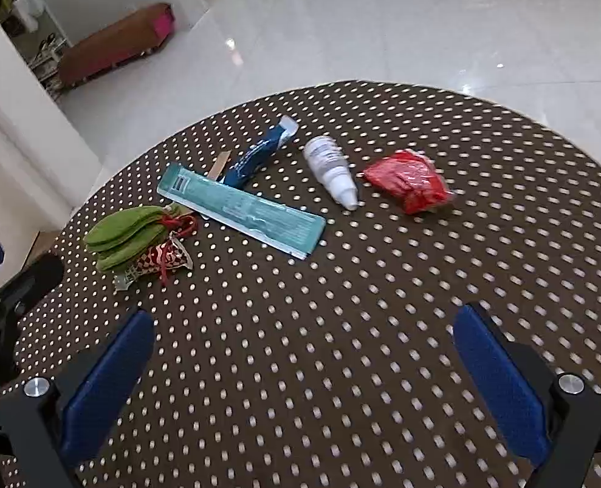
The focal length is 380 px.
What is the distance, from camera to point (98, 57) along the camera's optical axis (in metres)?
2.557

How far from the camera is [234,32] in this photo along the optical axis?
224.5 centimetres

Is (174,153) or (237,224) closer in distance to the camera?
(237,224)

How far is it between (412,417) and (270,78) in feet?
5.854

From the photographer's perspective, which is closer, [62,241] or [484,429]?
[484,429]

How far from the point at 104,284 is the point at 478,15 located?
2.064 m

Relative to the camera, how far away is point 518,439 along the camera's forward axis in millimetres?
70

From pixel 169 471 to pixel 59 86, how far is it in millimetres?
3809

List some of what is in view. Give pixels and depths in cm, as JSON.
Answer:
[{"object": "white bottle", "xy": [332, 170], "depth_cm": 23.7}, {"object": "crumpled red wrapper", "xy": [408, 181], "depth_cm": 21.8}, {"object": "blue tube", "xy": [257, 152], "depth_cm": 28.4}]

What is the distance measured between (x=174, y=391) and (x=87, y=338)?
100 mm

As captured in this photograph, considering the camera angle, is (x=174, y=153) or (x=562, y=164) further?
(x=174, y=153)

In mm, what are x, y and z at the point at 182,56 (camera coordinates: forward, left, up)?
(2284, 834, 1283)

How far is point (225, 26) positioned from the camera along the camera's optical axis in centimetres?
237.4

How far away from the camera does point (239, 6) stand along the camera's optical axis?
8.510ft

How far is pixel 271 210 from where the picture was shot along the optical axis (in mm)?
249

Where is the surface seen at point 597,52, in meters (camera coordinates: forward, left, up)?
(1.146, -1.377, 0.831)

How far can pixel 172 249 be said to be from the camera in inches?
10.24

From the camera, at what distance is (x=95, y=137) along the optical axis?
6.603 ft
